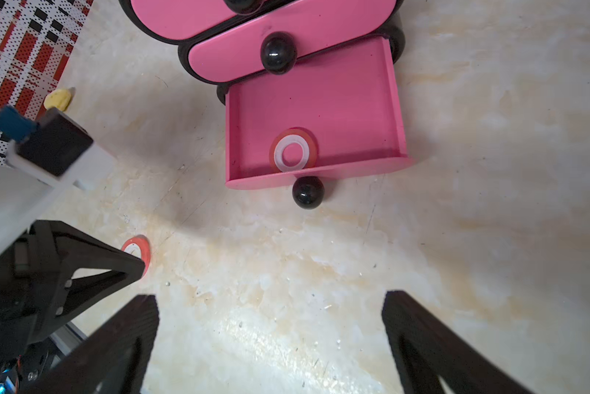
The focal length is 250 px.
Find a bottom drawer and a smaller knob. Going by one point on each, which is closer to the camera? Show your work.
Bottom drawer: pixel (336, 99), depth ≈ 27.0 cm
Smaller knob: pixel (278, 50), depth ≈ 19.8 cm
Depths: 19.8 < 27.0
Closer to the camera: smaller knob
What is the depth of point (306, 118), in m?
0.280
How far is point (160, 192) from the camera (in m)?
0.359
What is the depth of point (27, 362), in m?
0.356
